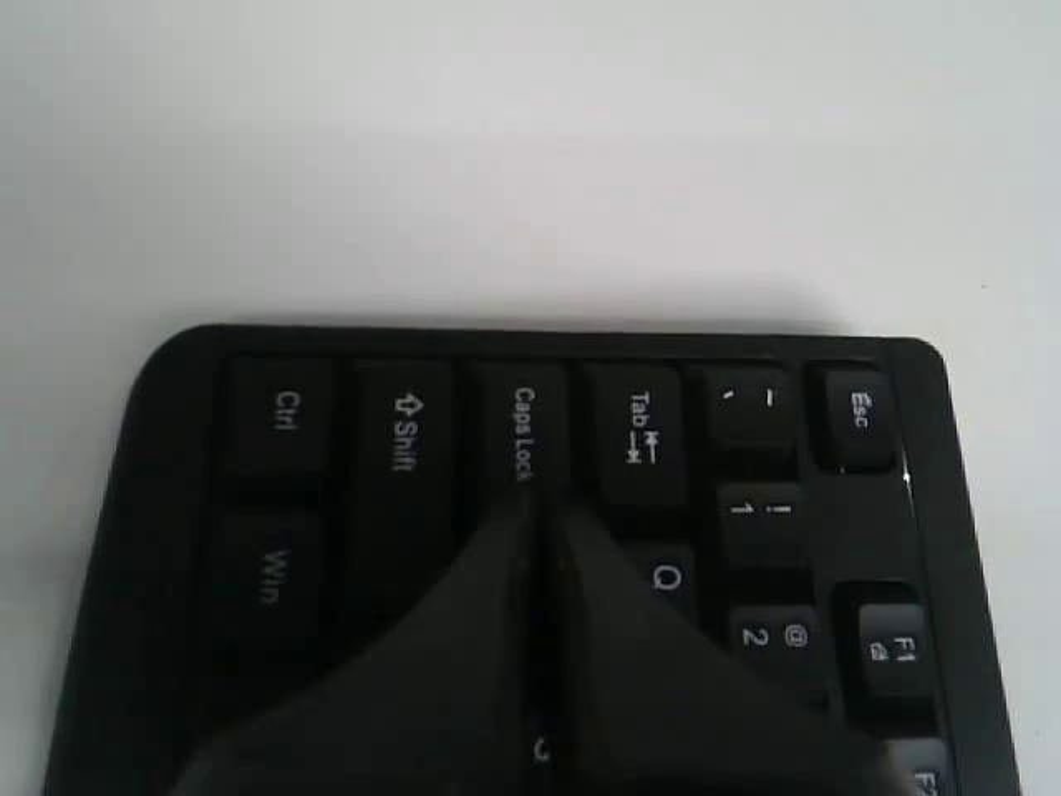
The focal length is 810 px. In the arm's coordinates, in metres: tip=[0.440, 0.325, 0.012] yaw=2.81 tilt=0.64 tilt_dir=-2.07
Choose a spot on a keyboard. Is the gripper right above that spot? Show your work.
Keyboard: pixel (398, 433)
Going straight down, the gripper lands at: (518, 593)
Gap right in the image ~ -0.021 m
Gap up in the image ~ 0.024 m
Image right, in the arm's axes = (cos(yaw), sin(yaw)) = (cos(2.81), sin(2.81)) = (-0.946, 0.326)
Image up, in the arm's axes = (-sin(yaw), cos(yaw)) = (-0.326, -0.946)
Move = gap right * image right + gap up * image up = -0.021 * (-0.946, 0.326) + 0.024 * (-0.326, -0.946) = (0.012, -0.030) m
New position = tip + move = (0.440, 0.325) + (0.012, -0.030) = (0.452, 0.295) m
Distance to move = sqrt(0.012**2 + (-0.030)**2) = 0.032 m
Lined up (within 0.02 m)? 0.032 >= 0.02, so no
